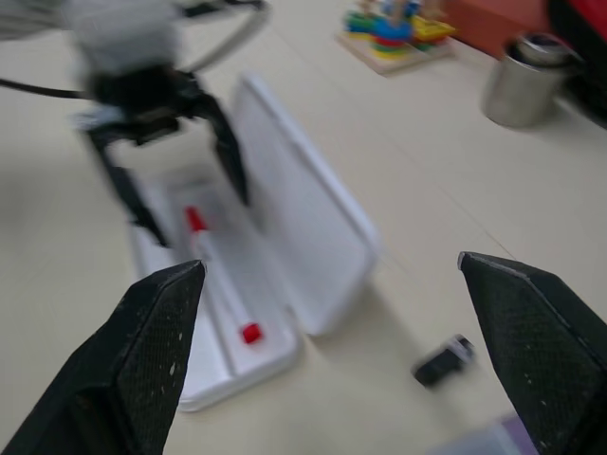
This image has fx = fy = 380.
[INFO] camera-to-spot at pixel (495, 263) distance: 9 centimeters.
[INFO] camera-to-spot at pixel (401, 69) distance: 48 centimeters.
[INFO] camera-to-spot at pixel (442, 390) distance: 23 centimeters.
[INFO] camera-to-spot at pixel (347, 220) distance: 20 centimeters.
